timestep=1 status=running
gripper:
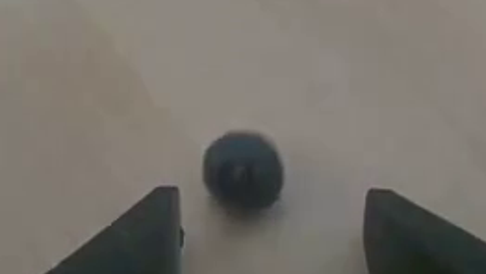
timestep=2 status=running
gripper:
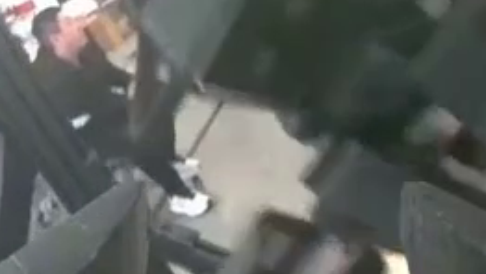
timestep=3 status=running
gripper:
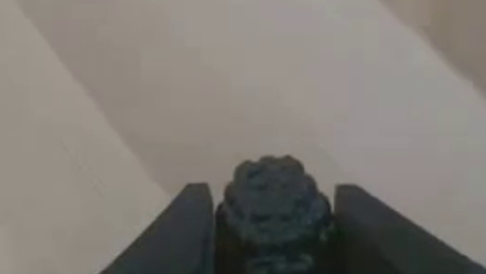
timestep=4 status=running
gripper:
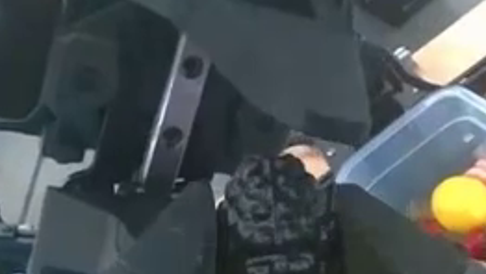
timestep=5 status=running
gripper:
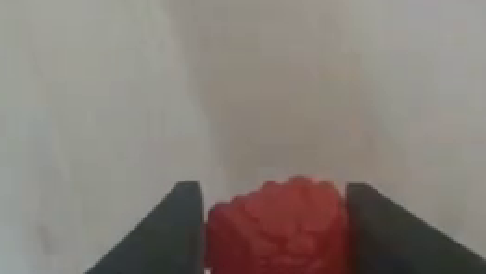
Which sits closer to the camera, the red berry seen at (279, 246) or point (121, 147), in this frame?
the red berry seen at (279, 246)
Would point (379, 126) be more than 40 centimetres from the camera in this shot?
no
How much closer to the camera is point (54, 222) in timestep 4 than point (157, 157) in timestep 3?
3.5 centimetres
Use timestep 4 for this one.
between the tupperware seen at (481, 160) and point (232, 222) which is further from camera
the tupperware seen at (481, 160)
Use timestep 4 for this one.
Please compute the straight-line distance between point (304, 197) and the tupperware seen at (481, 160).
about 43.0 centimetres
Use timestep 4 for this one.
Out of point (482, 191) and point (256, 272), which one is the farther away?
point (482, 191)
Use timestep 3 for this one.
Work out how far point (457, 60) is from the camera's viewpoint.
about 18.3 centimetres
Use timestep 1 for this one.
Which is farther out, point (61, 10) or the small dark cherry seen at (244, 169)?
point (61, 10)
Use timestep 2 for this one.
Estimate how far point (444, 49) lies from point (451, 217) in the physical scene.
about 7.6 centimetres
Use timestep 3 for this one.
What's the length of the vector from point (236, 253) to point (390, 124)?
about 10.5 centimetres
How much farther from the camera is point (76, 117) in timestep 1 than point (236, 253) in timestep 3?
4.0 centimetres
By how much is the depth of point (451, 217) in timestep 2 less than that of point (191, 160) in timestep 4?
9.7 centimetres
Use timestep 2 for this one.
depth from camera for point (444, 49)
about 15.3 centimetres
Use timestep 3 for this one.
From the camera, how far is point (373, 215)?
about 8.8 centimetres
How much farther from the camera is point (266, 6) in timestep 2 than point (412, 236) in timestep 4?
8.1 centimetres
